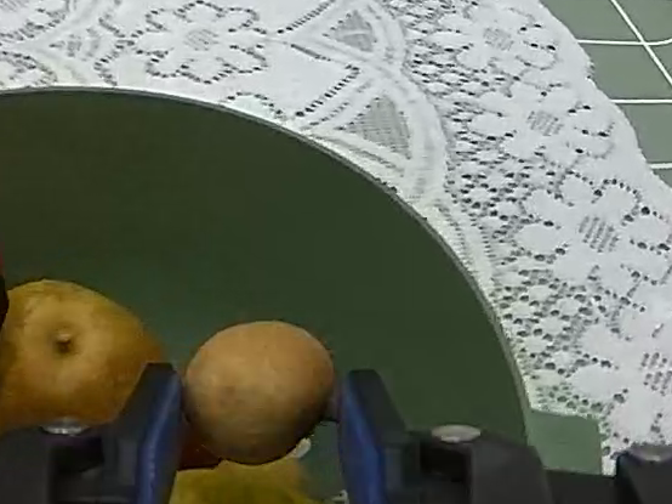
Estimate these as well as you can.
Do you know how wide the tan-brown round fruit near (260, 385) is, in centimetres?
2.2
Which one is more distant from the lens: the large yellow fruit near (70, 352) or the green bowl near (199, 215)?
green bowl
What's the depth to the tan-brown round fruit near (260, 385), in centimetres?
13.8
